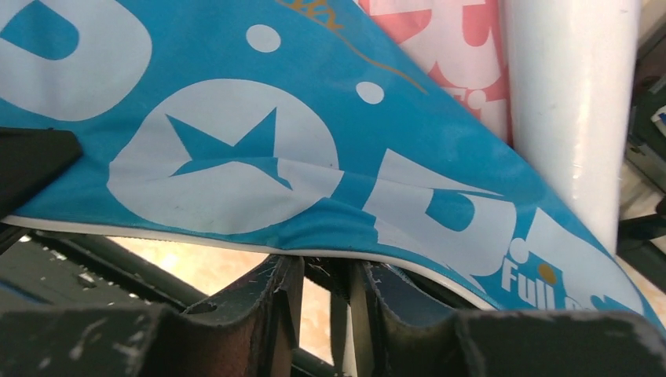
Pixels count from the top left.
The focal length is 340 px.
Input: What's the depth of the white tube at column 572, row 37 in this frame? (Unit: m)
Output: 0.179
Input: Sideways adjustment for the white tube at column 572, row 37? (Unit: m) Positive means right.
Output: 0.131
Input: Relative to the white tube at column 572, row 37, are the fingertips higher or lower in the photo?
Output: lower
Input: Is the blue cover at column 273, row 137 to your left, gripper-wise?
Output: yes
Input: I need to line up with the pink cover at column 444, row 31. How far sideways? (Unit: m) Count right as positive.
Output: 0.078
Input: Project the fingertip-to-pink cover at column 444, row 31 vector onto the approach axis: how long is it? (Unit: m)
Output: 0.143
